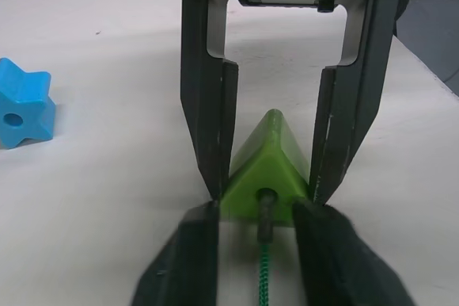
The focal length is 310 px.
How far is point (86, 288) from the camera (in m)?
0.101
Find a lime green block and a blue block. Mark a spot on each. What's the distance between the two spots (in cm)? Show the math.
Lime green block: pixel (270, 161), depth ≈ 9.4 cm
Blue block: pixel (15, 106), depth ≈ 13.9 cm
Gap in the image plane ≈ 11.2 cm
Depth gap = 13.9 - 9.4 = 4.5 cm
Distance = √(gap in the image plane² + depth gap²) = √(11.2² + 4.5²) = 12.1 cm
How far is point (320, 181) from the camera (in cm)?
10.1
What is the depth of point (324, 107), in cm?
9.4
